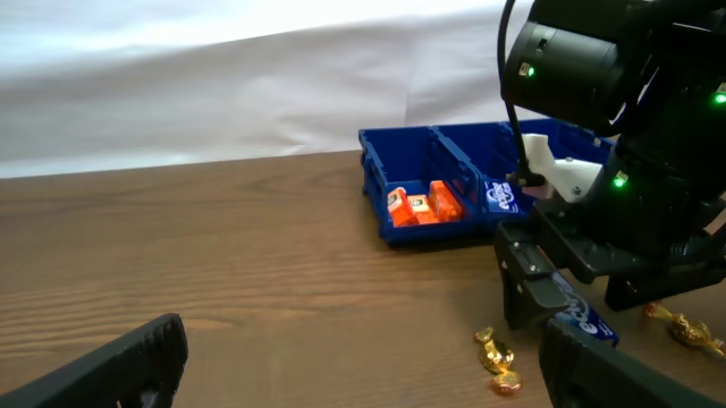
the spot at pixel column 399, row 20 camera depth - 0.53 metres.
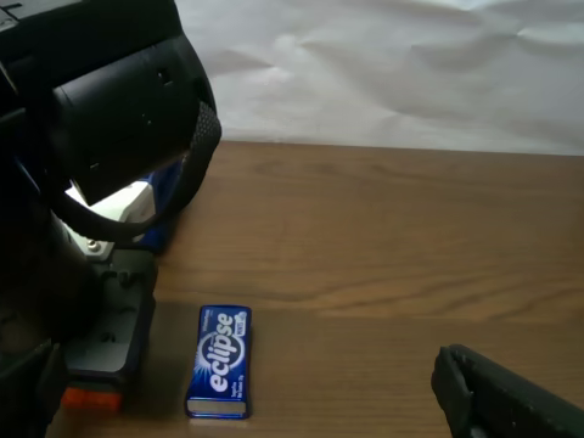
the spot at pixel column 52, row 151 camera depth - 0.12 metres.
